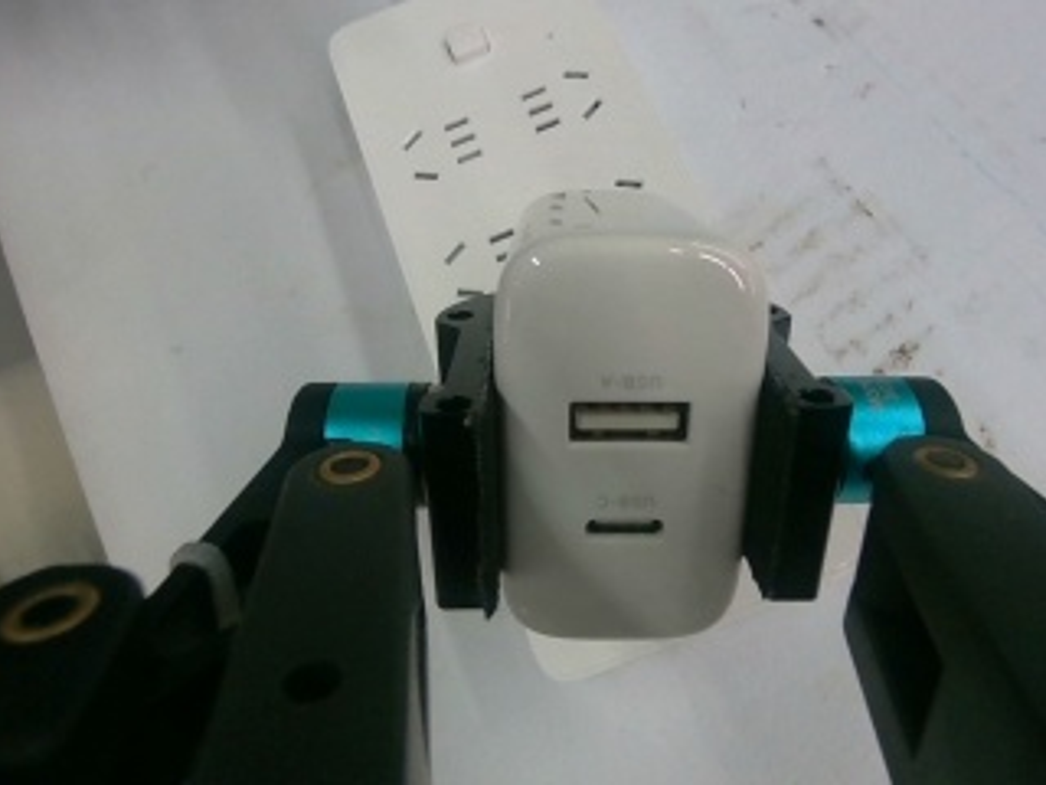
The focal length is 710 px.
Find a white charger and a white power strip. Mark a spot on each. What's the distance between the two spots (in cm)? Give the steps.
White charger: at (632, 305), depth: about 8.8 cm
White power strip: at (498, 106), depth: about 21.7 cm
Offset in the image plane: about 8.1 cm
Depth offset = 21.7 - 8.8 = 12.9 cm
Straight-line distance = sqrt(offset in the image plane^2 + depth offset^2) = sqrt(8.1^2 + 12.9^2) = 15.2 cm
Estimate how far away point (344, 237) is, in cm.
24.5
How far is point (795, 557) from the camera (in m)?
0.090
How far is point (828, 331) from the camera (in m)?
0.214
